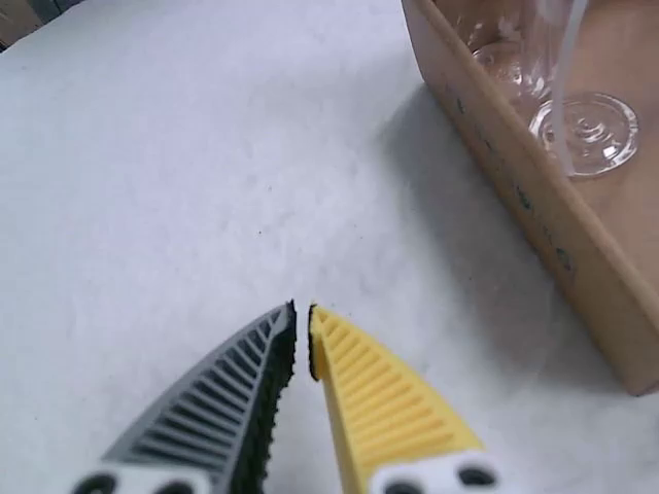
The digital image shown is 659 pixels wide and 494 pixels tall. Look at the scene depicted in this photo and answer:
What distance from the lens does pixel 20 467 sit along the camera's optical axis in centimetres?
20.8

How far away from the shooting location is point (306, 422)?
0.164 meters

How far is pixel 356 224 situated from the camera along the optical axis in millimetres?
191

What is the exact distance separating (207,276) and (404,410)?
0.138 meters

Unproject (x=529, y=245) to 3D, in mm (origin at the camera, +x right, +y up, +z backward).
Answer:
(68, 1, -159)

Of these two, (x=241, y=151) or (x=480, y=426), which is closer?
(x=480, y=426)

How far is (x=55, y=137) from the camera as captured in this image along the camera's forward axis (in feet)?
1.047

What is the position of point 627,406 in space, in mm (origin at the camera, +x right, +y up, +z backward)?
(83, -45, -130)

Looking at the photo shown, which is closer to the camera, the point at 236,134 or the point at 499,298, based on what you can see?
the point at 499,298

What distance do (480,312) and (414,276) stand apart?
0.027 meters

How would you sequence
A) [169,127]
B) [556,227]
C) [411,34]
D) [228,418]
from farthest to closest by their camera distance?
[169,127] > [411,34] > [556,227] > [228,418]

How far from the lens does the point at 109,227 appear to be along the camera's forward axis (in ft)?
0.831

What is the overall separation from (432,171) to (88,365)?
0.587 ft

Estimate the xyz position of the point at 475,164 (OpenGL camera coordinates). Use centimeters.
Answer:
(5.6, 3.2, -18.1)

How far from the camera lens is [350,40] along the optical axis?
240mm

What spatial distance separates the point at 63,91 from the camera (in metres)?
0.343

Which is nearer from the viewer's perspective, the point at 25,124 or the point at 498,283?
the point at 498,283

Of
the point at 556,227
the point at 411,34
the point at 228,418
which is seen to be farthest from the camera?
the point at 411,34

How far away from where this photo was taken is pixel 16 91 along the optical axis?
0.374 meters

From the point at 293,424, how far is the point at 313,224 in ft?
0.264

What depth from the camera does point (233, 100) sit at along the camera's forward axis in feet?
0.848

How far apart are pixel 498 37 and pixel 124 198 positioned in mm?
205

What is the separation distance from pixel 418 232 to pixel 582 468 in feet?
0.298
